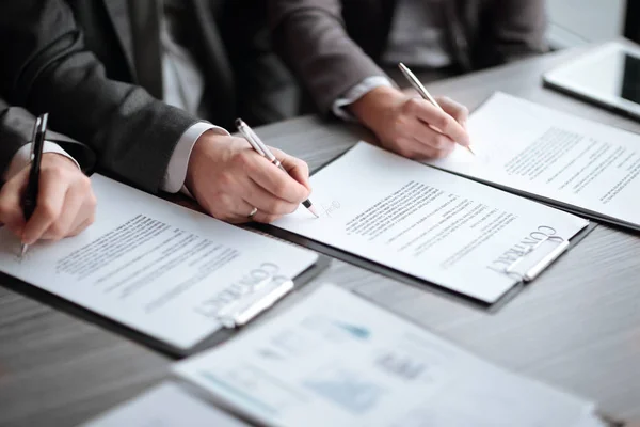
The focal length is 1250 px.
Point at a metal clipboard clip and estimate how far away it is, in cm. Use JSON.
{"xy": [255, 301], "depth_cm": 103.7}
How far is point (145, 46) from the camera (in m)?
1.521
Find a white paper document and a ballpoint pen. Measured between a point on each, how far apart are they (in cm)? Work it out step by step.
White paper document: at (428, 221), depth ≈ 116.0 cm
Ballpoint pen: at (34, 171), depth ≈ 112.2 cm
Difference in the image plane ≈ 36.0 cm
Depth difference = 116.0 − 112.2 = 3.8 cm
Straight-line distance = √(difference in the image plane² + depth difference²) = √(36.0² + 3.8²) = 36.2 cm
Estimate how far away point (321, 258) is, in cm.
110.6
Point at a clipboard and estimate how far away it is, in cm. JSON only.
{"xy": [513, 270], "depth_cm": 108.9}
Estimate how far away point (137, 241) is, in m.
1.119
